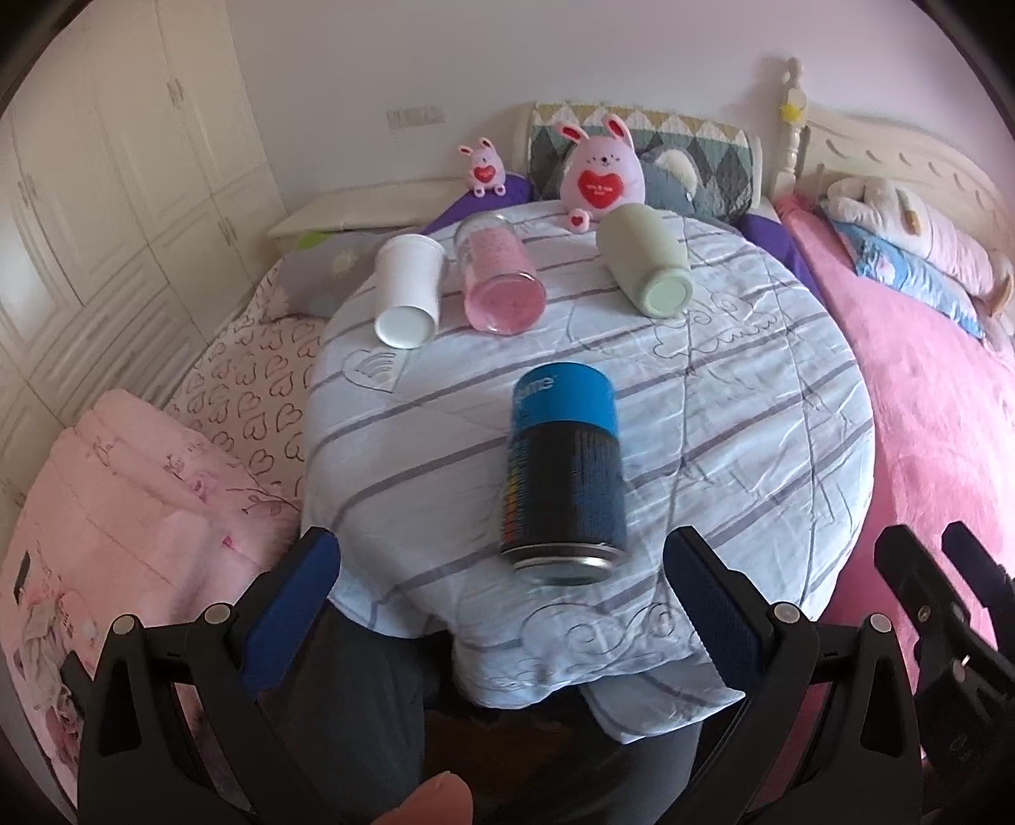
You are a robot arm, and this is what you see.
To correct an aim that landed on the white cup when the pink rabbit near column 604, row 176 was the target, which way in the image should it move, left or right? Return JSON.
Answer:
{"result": "right"}
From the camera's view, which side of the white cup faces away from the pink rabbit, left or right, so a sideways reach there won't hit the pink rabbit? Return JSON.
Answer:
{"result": "left"}
